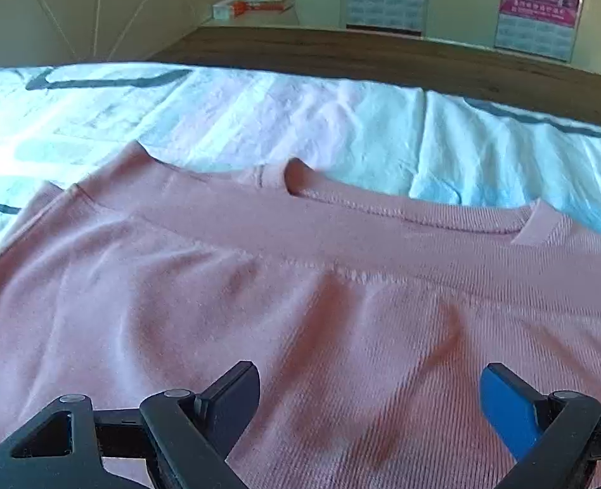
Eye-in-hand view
### How far does the pink garment at (347, 326) lie from the point of view of this shot? Answer in inches. Return JSON.
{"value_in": 8.7}

### At what distance from the camera does the bed sheet at (499, 136) appear? Answer in inches. Return JSON.
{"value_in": 14.8}

### 40 inches — is point (447, 115) closer than that to the camera? Return JSON.
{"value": true}

### How long would a straight line from the bed sheet at (499, 136) to the pink garment at (347, 326) be? Answer in inches. Return JSON.
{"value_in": 9.9}

